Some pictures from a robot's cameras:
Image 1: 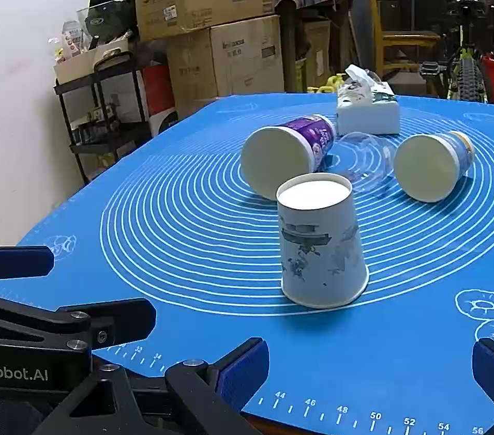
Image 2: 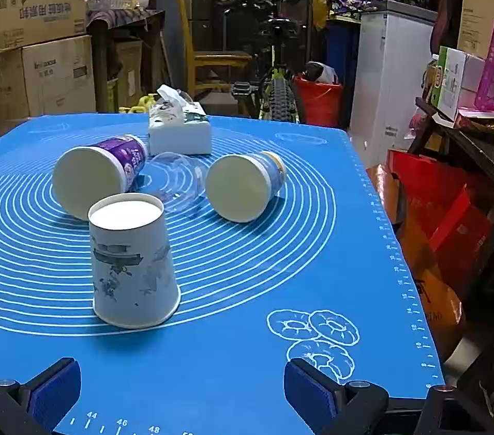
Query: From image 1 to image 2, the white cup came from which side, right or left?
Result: right
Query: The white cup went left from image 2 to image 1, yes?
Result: no
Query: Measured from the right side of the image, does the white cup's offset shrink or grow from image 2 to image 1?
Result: shrink
